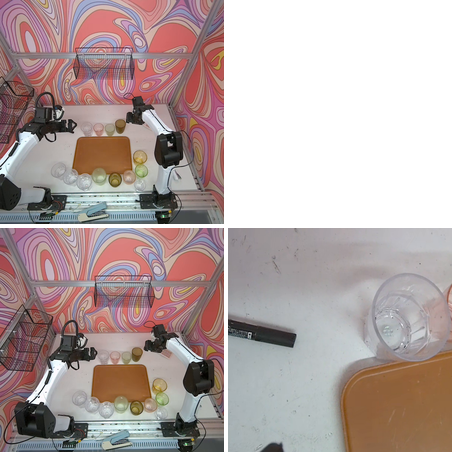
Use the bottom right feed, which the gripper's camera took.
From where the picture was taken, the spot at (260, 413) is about 298 mm away.
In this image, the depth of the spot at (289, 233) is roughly 331 mm.
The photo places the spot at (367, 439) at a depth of 299 mm.
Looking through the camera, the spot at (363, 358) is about 317 mm away.
